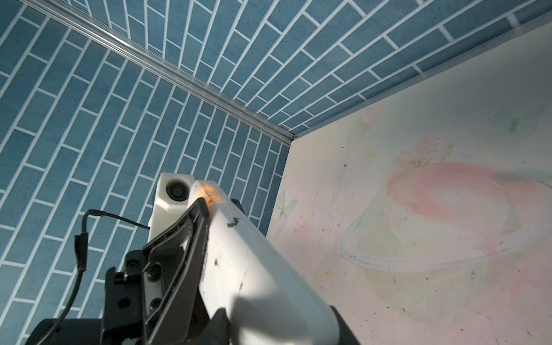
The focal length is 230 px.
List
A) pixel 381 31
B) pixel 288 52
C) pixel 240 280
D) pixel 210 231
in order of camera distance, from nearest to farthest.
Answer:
pixel 240 280 < pixel 210 231 < pixel 381 31 < pixel 288 52

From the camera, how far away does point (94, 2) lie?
521 millimetres

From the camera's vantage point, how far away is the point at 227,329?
84mm

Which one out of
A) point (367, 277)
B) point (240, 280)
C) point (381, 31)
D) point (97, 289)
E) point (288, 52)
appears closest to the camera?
point (240, 280)

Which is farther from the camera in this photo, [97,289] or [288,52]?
[97,289]

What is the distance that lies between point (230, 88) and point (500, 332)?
67.8 centimetres

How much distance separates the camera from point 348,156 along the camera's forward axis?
0.489 m

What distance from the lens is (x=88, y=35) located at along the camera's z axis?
1.888 ft

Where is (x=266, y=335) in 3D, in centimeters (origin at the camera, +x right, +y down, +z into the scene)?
(-0.3, 5.2, 7.4)

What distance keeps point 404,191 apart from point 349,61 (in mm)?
259

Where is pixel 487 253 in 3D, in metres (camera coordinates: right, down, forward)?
(0.225, 0.081, 0.241)

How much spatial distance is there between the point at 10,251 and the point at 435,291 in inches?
30.41

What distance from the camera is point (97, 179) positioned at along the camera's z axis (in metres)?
0.548

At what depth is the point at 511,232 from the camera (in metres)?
0.232

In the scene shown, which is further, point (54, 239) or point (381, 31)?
point (54, 239)

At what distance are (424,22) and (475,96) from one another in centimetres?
12.8

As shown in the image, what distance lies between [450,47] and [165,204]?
46.6 cm

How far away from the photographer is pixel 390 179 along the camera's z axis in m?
0.381

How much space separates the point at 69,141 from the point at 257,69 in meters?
0.468

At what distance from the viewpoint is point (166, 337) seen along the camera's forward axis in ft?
0.415

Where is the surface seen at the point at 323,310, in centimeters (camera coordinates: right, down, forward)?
(1.6, 4.3, 7.4)

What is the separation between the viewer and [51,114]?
52.6 centimetres

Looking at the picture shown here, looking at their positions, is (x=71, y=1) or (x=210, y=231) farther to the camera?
(x=71, y=1)
